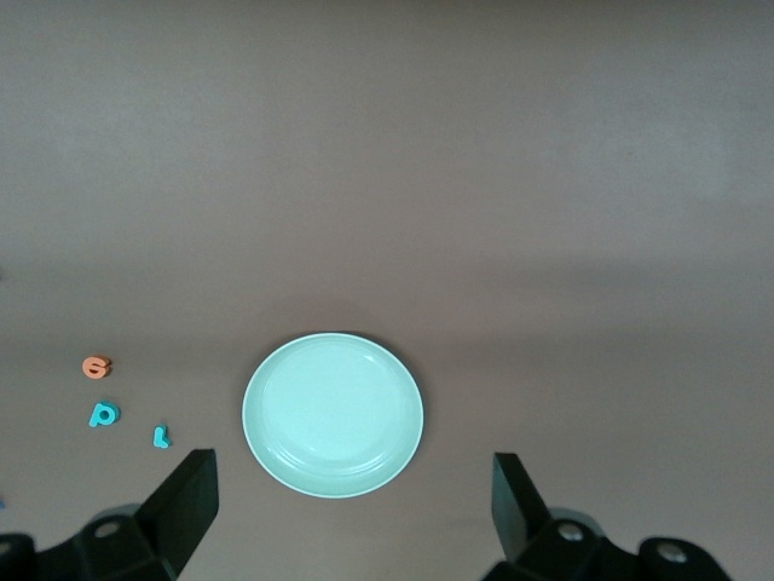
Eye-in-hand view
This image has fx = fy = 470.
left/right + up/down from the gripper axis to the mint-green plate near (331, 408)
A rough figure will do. 52 millimeters left; 114 millimeters down
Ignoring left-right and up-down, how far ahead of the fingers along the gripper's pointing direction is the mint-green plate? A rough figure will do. 357 millimeters
